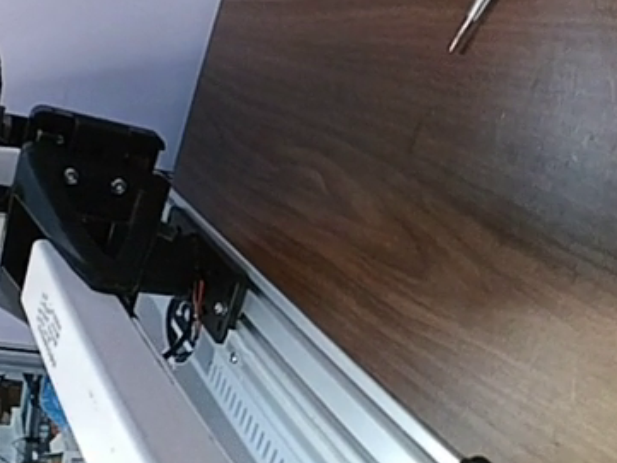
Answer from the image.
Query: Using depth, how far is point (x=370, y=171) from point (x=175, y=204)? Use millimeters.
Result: roughly 354mm
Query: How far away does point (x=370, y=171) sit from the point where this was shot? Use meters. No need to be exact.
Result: roughly 0.38m
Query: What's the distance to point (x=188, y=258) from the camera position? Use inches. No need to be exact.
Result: roughly 21in
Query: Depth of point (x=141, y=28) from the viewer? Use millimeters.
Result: roughly 641mm
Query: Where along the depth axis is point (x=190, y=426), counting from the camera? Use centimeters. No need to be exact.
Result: roughly 14cm
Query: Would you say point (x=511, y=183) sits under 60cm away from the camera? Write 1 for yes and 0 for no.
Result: 1
